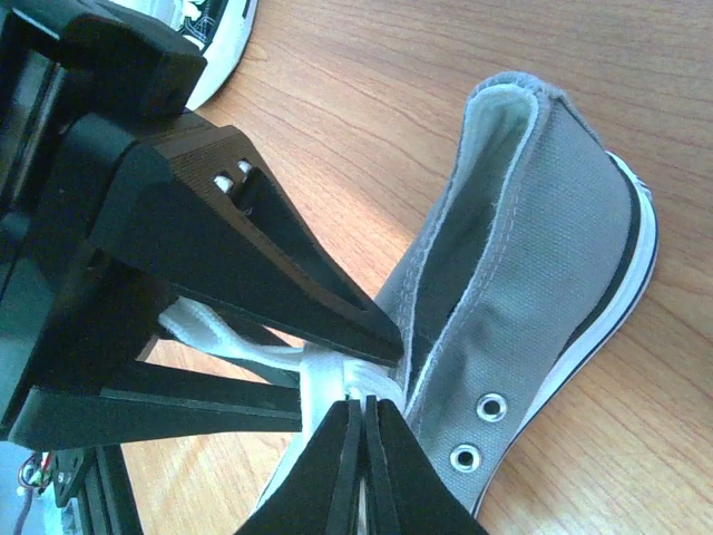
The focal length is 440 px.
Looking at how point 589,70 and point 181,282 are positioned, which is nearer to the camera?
point 181,282

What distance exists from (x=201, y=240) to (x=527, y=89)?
0.254 ft

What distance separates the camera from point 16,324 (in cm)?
8.5

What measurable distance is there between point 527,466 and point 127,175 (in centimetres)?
15.3

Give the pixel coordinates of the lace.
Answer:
(334, 372)

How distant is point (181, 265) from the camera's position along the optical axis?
85 millimetres

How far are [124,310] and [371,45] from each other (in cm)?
21.1

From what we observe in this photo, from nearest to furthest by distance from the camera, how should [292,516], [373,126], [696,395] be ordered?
1. [292,516]
2. [696,395]
3. [373,126]

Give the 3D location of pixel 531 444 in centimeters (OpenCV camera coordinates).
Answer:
(6.2, 6.3, 15.3)

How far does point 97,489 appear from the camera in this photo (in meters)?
0.37

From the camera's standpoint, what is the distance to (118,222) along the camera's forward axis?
7.8 cm

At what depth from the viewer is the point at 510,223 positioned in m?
0.11

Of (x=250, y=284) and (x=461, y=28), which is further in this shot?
(x=461, y=28)

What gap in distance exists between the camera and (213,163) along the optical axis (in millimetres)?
97

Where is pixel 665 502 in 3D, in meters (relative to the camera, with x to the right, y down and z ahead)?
(0.090, 0.069, 0.126)

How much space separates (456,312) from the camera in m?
0.12

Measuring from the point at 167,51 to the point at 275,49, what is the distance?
10.20 inches

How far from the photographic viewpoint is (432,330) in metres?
0.13
